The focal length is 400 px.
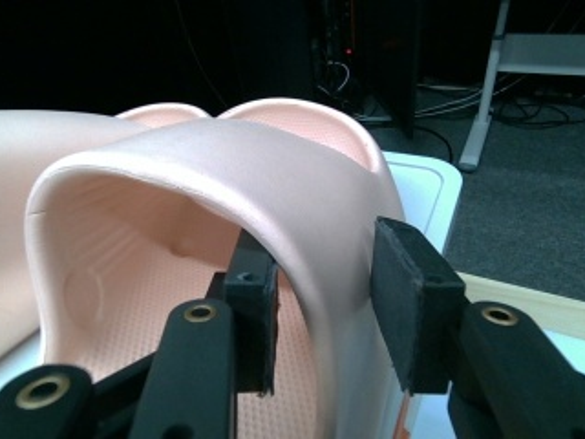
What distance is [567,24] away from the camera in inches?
63.13

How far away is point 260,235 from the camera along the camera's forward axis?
0.273 feet

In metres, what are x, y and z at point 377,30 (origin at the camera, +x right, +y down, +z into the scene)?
(0.348, -0.776, 1.627)

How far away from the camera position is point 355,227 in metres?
0.114

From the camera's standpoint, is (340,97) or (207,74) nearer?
(207,74)

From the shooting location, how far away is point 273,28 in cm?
140.6

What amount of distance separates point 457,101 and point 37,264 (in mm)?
2075

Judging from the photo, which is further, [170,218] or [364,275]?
[170,218]

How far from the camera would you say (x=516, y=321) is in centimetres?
6.7

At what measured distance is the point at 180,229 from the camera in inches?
7.89

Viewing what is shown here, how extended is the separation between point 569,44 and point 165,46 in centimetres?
146.1

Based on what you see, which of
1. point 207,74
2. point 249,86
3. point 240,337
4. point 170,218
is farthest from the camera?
point 249,86

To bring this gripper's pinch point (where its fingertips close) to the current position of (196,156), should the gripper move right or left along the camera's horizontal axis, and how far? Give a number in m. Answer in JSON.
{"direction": "left", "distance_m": 0.029}

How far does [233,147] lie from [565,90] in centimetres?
226.1

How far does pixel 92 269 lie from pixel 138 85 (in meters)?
1.277

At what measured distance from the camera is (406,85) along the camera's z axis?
1.488 m

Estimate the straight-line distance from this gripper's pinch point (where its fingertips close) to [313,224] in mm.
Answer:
22

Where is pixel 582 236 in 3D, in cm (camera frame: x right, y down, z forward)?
(91.8, 5.5, 126.4)

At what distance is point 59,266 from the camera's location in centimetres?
14.5

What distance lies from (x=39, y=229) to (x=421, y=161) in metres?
0.188

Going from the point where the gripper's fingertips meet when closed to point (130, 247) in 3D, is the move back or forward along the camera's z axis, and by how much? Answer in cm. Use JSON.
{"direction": "forward", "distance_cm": 6.8}

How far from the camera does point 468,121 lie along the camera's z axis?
1.846 metres

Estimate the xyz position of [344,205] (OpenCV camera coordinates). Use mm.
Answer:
(15, -4, 114)

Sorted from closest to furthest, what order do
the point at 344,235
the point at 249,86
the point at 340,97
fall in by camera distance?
the point at 344,235
the point at 249,86
the point at 340,97

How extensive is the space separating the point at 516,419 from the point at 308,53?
5.082 ft

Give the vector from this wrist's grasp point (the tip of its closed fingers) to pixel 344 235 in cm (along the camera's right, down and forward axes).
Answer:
(0.6, -0.3, -1.0)

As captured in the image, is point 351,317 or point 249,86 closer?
point 351,317
